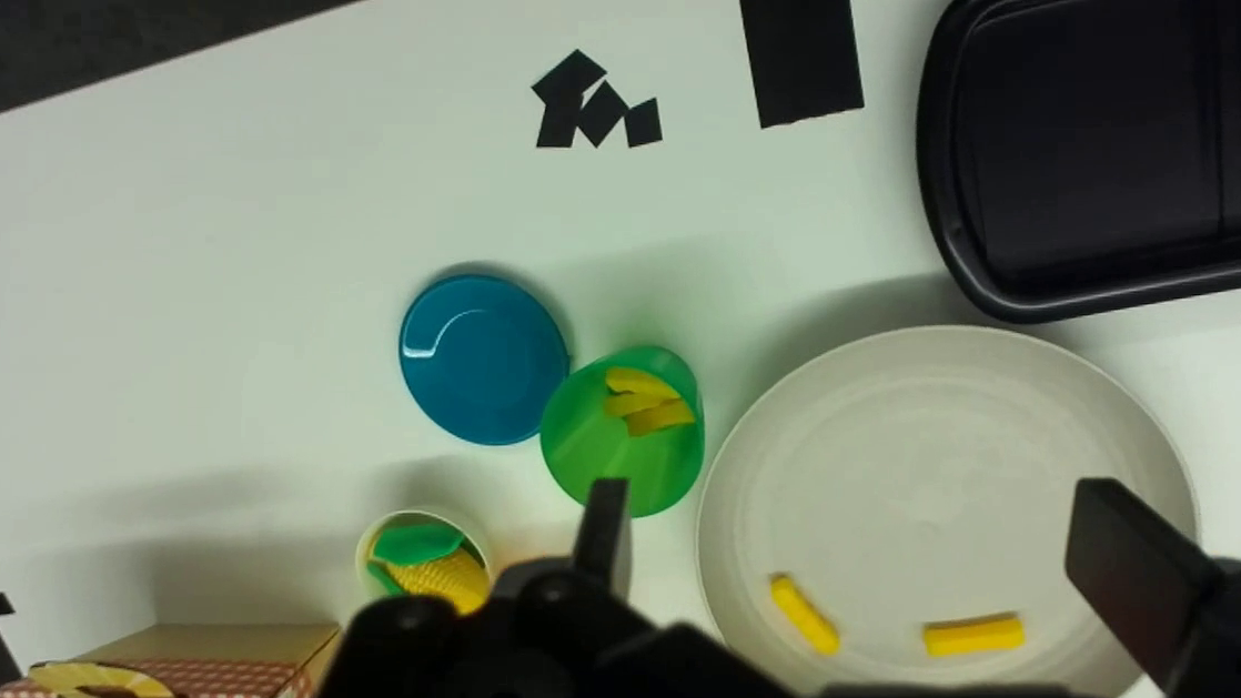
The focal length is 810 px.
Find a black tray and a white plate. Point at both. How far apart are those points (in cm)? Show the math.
Black tray: at (1156, 134), depth ≈ 37.0 cm
White plate: at (904, 458), depth ≈ 43.7 cm
Offset in the image plane ≈ 18.0 cm
Depth offset = 43.7 - 37.0 = 6.7 cm
Straight-line distance = sqrt(offset in the image plane^2 + depth offset^2) = sqrt(18.0^2 + 6.7^2) = 19.2 cm
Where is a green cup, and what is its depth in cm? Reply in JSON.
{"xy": [593, 451], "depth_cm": 42.3}
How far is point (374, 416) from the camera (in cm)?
48.2
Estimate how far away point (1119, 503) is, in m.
0.142
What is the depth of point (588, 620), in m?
0.108
